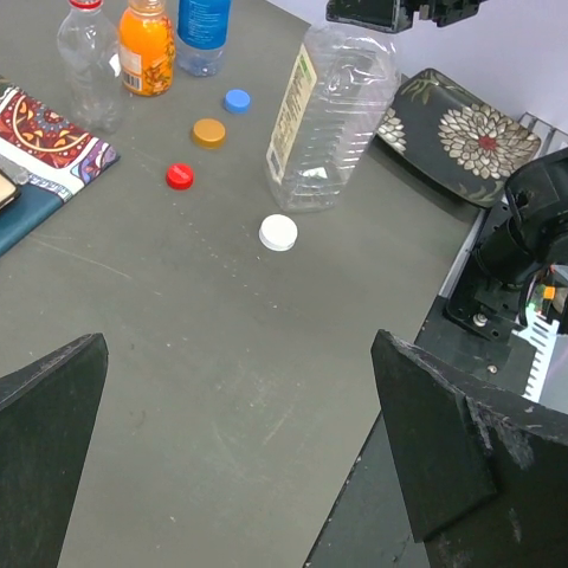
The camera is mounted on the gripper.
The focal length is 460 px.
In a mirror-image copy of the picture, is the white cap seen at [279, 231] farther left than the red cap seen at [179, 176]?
yes
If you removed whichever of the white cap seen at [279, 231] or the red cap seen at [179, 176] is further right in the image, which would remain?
the red cap
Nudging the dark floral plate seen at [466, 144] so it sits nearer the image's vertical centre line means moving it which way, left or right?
left
